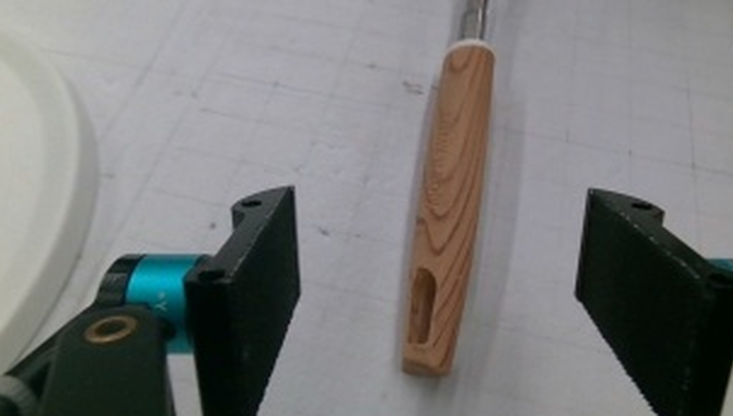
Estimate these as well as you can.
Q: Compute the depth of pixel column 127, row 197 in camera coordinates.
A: It's 19.3 cm away.
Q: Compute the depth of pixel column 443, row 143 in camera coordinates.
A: It's 17.8 cm away.
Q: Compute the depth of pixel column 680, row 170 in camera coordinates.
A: It's 19.3 cm away.
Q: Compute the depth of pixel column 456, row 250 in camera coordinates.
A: It's 16.0 cm away.
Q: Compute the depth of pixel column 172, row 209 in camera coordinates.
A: It's 19.0 cm away.
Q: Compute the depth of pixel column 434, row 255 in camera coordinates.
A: It's 16.0 cm away.
